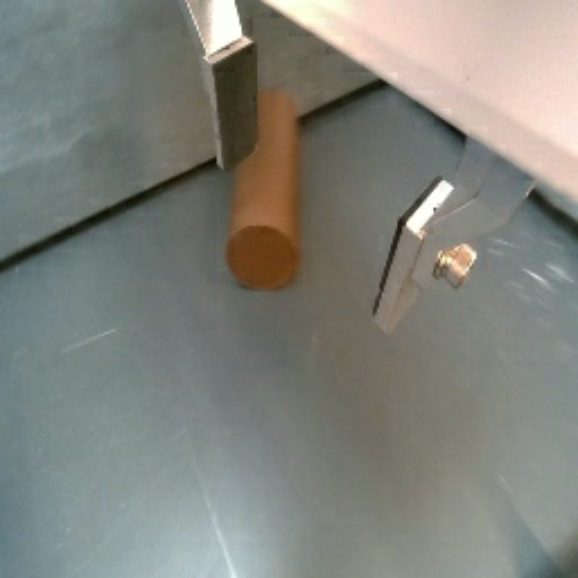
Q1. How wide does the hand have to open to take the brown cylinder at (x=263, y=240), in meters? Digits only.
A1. 0.036

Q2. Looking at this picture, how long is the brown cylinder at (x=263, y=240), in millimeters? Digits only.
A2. 120

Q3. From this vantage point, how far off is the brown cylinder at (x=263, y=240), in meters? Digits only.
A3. 0.186

